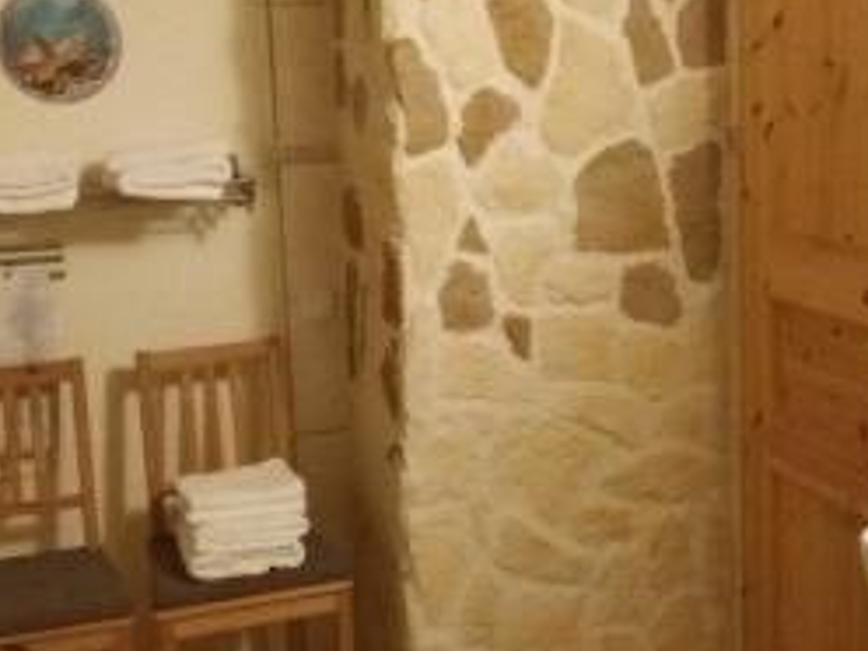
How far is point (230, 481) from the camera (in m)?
3.053
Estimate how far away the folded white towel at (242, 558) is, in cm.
300.0
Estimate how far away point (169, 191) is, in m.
3.090
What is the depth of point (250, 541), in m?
2.998
